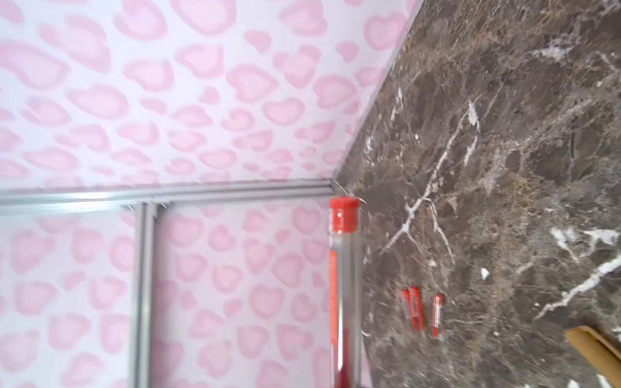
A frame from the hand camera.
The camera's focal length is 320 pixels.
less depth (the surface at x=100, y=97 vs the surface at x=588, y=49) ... the surface at x=588, y=49
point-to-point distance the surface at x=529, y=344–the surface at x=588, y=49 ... 0.21 m
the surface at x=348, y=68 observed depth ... 0.49 m
